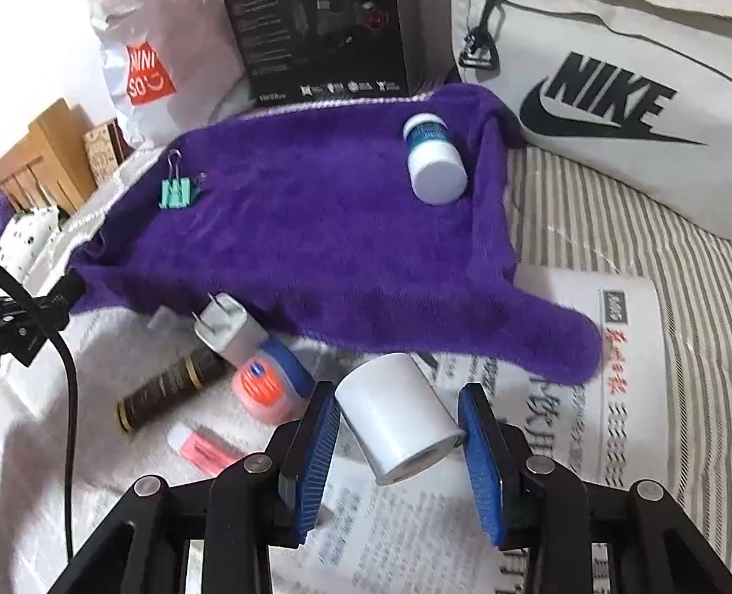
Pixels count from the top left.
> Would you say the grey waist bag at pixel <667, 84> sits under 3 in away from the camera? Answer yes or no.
No
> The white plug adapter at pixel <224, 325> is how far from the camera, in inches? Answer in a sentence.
The z-distance from the camera to the white plug adapter at pixel <224, 325> is 7.1 in.
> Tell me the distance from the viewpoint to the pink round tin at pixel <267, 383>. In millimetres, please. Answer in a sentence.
The range from the camera to the pink round tin at pixel <267, 383> is 166 mm.
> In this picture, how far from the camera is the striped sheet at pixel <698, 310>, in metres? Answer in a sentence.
Looking through the camera, the striped sheet at pixel <698, 310> is about 0.155 m away.
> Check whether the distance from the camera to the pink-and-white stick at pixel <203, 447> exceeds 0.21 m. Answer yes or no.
No
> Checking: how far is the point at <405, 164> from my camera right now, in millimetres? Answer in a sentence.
In this image, the depth of the point at <405, 164> is roughly 278 mm.
